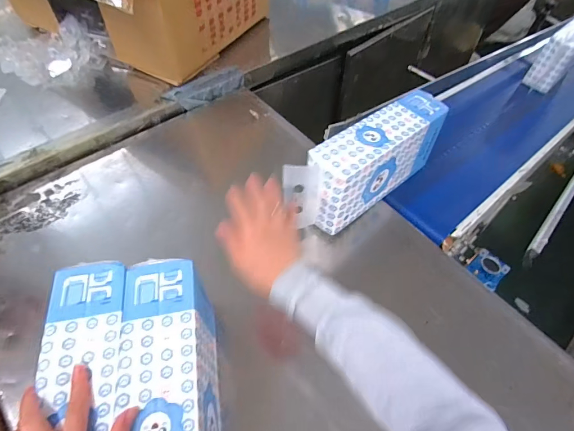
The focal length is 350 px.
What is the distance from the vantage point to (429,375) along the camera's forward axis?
30.1 centimetres

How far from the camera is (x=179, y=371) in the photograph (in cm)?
42.7

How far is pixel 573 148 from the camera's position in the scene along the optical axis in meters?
1.828

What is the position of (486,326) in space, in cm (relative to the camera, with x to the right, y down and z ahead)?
(35.1, 19.4, 59.1)

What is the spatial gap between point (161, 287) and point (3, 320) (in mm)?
339

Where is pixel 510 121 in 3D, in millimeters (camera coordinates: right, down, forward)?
(665, -278, 997)

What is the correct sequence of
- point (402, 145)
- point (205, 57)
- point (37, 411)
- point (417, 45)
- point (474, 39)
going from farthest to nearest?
point (474, 39) > point (417, 45) > point (205, 57) > point (402, 145) > point (37, 411)

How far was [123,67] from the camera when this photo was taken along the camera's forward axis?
98.9 centimetres

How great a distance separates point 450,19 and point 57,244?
1.808m

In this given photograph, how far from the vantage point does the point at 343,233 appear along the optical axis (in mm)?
728

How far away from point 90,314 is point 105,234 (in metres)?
0.291

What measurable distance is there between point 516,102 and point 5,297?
1372 mm

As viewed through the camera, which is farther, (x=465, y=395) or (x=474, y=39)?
(x=474, y=39)

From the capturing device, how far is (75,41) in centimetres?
98.8

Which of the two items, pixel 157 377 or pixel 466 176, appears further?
pixel 466 176

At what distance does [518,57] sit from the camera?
1228 mm

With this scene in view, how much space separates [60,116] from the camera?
0.950 m

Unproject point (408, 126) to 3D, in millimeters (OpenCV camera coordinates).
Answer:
(232, -169, 655)

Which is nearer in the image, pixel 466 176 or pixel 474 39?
pixel 466 176

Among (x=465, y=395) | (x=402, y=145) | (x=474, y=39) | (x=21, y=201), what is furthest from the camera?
(x=474, y=39)

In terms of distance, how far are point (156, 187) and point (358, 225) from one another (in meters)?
0.443

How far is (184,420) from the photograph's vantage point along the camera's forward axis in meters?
0.396

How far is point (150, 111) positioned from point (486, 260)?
0.878 meters
